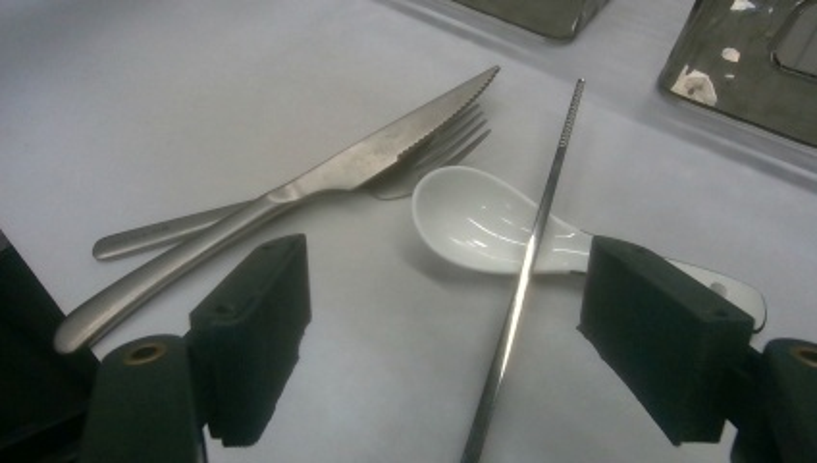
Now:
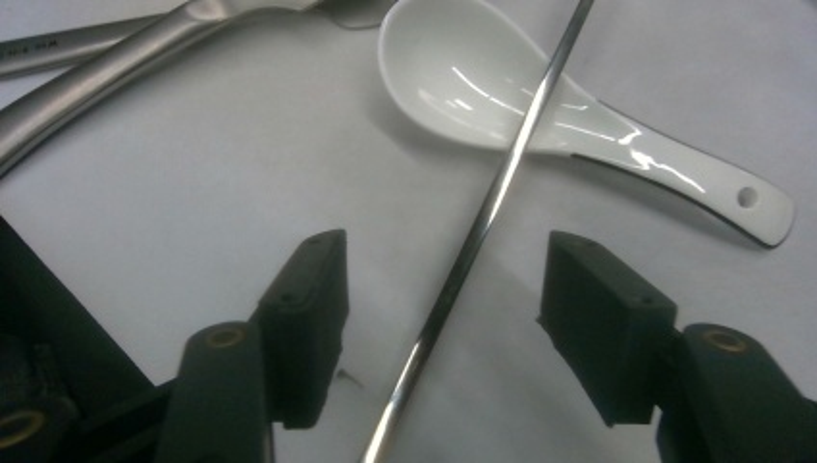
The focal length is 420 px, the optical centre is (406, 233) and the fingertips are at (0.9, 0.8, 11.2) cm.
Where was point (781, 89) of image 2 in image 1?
[718, 212]
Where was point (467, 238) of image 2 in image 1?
[496, 348]
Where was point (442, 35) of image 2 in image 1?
[457, 196]
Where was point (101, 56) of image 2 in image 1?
[200, 234]
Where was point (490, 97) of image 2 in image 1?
[498, 236]
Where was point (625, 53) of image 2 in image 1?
[594, 197]
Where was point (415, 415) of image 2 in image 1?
out of view
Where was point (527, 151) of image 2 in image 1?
[533, 272]
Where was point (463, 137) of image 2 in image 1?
[482, 267]
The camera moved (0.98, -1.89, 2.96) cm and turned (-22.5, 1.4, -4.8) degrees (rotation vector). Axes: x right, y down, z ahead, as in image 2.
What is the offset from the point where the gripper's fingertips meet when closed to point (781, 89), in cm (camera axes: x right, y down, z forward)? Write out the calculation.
Match in image 1: (718, 212)
Lens distortion: small
With the camera's turn undone = (718, 212) rotated by (22.5, -1.4, 4.8) degrees = (737, 66)
Shift in x = 737 − 781 = -44 px
Pixels from centre = 737 − 406 = 331 px
Depth = (focal length × move right − pixels from centre × move ahead) ÷ shift = (420 × 0.98 − 331 × 2.96) ÷ (-44) = (411.6 − 979.76) ÷ (-44) = -568.16 ÷ (-44) = 12.9 cm
Right of the camera = (x − centre x) × depth ÷ focal length = (781 − 406) × 12.9 ÷ 420 = 11.5 cm
Down from the camera = (y − centre y) × depth ÷ focal length = (89 − 233) × 12.9 ÷ 420 = -4.4 cm
Offset = (right, down, depth) − fingertips = (11.5, -4.4, 12.9) − (0.9, 0.8, 11.2) = (10.6, -5.2, 1.7) cm
Between the fingers? no
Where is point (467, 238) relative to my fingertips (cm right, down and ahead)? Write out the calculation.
Match in image 1: (496, 348)
Lens distortion: small
With the camera's turn undone = (496, 348) rotated by (22.5, -1.4, 4.8) degrees = (480, 187)
Shift in y = 187 − 238 = -51 px
Pixels from centre = 187 − 233 = -46 px
Depth = (focal length × move down − pixels from centre × move ahead) ÷ shift = (420 × (-1.89) − (-46) × 2.96) ÷ (-51) = (-793.8 − (-136.16)) ÷ (-51) = -657.64 ÷ (-51) = 12.9 cm
Right of the camera = (x − centre x) × depth ÷ focal length = (467 − 406) × 12.9 ÷ 420 = 1.9 cm
Down from the camera = (y − centre y) × depth ÷ focal length = (238 − 233) × 12.9 ÷ 420 = 0.2 cm
Offset = (right, down, depth) − fingertips = (1.9, 0.2, 12.9) − (0.9, 0.8, 11.2) = (1.0, -0.6, 1.7) cm
Between the fingers? no
